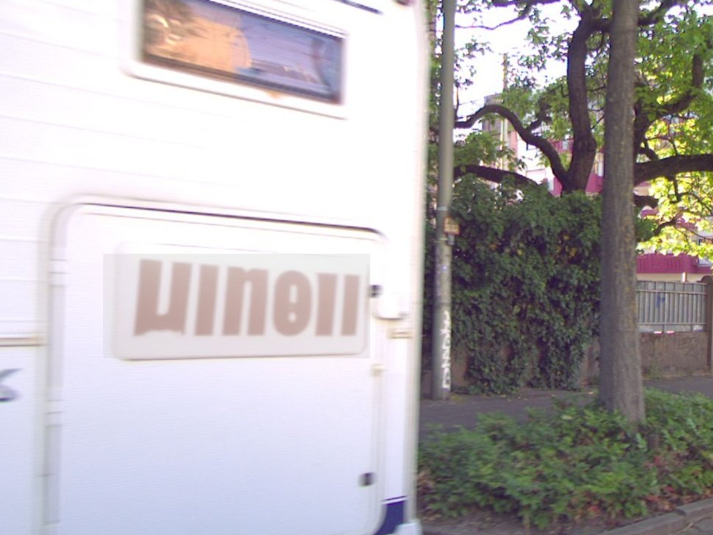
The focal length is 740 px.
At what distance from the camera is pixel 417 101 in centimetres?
283

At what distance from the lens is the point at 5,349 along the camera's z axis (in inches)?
83.8

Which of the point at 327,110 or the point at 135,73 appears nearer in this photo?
the point at 135,73

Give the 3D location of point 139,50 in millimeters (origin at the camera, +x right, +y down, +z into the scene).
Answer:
(-618, -608, 2323)

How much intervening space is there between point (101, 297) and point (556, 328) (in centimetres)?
929

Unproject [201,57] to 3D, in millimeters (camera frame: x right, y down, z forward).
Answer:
(-461, -617, 2410)

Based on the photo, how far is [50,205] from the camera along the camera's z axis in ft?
7.17

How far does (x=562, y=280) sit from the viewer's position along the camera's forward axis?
10.5m

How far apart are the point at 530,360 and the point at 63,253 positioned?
9.28 m

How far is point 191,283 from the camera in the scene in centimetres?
240

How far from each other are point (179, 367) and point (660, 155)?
44.9 feet

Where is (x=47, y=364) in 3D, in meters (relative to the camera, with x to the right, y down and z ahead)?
(-0.83, 0.26, 2.17)

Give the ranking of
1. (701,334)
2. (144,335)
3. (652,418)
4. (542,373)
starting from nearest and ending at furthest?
(144,335), (652,418), (542,373), (701,334)

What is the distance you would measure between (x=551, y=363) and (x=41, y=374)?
31.2ft

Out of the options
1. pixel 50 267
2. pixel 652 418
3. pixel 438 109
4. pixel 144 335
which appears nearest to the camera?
pixel 50 267

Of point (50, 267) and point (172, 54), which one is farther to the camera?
point (172, 54)

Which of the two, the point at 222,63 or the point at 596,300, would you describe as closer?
the point at 222,63

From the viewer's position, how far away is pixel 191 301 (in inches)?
95.4

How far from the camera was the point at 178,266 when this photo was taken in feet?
7.72

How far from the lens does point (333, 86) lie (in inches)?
105

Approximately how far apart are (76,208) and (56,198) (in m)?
0.05

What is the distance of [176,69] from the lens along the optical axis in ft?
7.78

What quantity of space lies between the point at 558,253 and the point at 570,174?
41.4 meters
